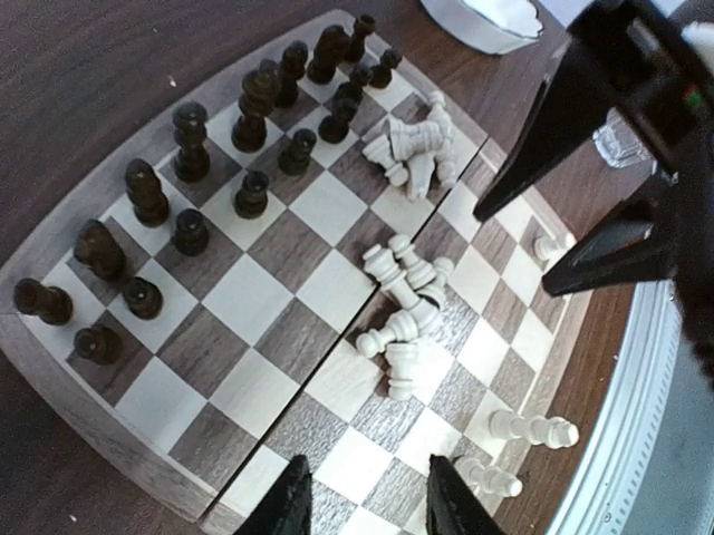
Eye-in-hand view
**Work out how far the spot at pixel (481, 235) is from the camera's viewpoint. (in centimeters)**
About 22.0 cm

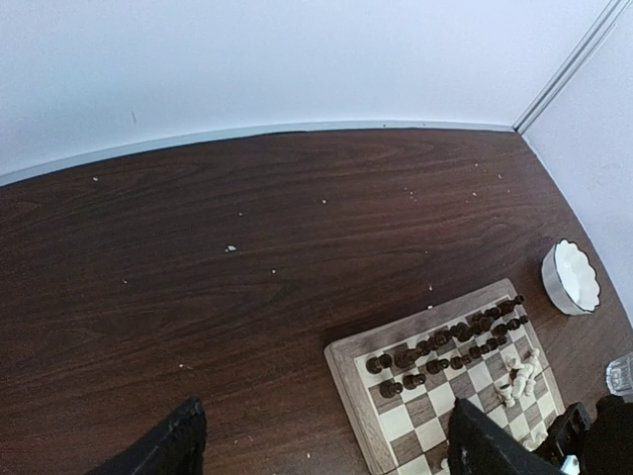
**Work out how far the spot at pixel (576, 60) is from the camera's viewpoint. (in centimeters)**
About 55.0 cm

